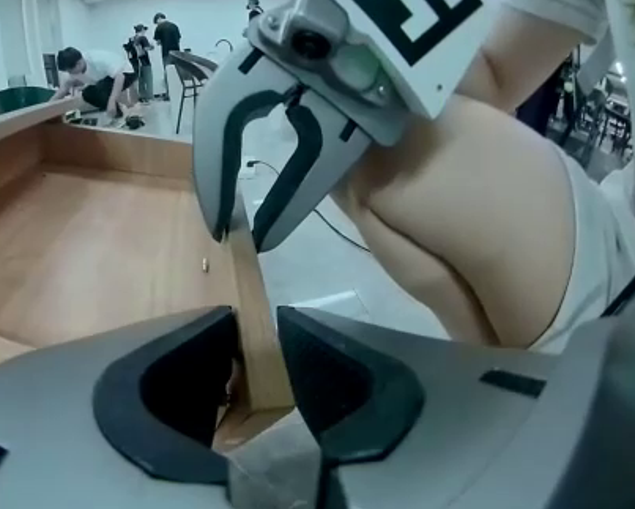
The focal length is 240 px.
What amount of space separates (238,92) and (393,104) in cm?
8.7

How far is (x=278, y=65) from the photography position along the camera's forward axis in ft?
0.310

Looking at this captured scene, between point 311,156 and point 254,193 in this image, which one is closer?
point 311,156

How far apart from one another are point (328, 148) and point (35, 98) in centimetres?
322.7

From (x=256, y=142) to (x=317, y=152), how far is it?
156.7 centimetres

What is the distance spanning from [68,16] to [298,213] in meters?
5.925

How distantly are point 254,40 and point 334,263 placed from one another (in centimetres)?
65.8

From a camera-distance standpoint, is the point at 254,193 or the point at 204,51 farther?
the point at 204,51

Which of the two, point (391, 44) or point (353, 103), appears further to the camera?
point (353, 103)

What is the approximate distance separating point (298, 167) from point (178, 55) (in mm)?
1943

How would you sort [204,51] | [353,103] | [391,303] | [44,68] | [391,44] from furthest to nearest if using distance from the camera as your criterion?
1. [204,51]
2. [44,68]
3. [391,303]
4. [353,103]
5. [391,44]

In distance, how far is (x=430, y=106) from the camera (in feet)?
0.325

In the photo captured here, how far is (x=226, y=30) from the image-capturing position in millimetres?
3341

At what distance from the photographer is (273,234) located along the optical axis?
150mm

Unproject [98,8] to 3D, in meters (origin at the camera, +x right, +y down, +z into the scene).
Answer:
(-4.104, -4.789, 1.705)

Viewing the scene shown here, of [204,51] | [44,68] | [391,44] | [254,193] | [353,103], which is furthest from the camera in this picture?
[204,51]

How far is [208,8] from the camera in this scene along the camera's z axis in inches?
112.40

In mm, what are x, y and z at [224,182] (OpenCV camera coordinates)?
(-50, -39, 117)

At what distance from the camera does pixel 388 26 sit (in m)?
0.078

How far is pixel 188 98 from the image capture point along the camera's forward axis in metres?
1.621

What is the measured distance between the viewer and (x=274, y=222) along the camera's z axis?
14.6 centimetres

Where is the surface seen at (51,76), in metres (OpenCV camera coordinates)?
(-4.264, -2.746, 1.547)

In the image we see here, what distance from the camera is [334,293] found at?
645 mm
